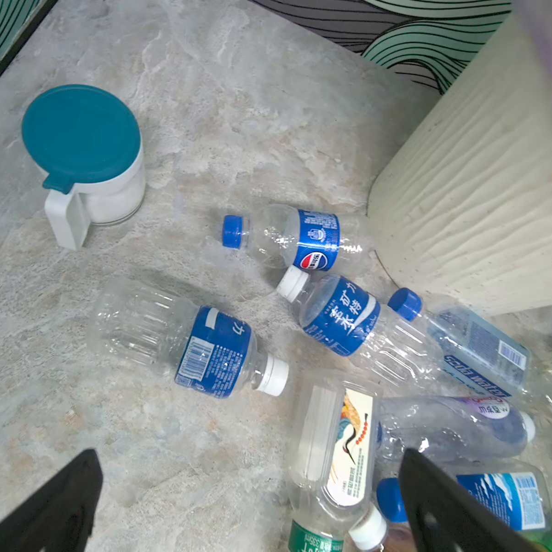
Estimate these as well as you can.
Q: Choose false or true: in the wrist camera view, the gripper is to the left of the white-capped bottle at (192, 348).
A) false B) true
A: A) false
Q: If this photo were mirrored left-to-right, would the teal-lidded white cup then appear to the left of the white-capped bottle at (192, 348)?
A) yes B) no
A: B) no
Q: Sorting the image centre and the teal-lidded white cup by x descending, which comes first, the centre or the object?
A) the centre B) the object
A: A) the centre
